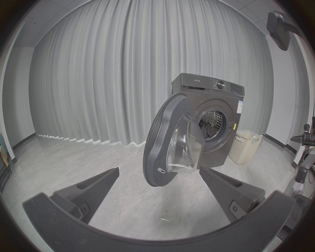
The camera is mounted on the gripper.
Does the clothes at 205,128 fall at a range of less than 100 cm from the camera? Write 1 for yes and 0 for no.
1
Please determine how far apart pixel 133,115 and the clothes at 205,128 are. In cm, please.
Approximately 84.7 cm.
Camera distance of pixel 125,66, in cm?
Approximately 86.9 cm.
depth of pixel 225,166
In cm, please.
Approximately 74.8 cm.
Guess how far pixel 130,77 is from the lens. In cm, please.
Approximately 91.0 cm.
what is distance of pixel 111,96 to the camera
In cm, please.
Approximately 101.3 cm.
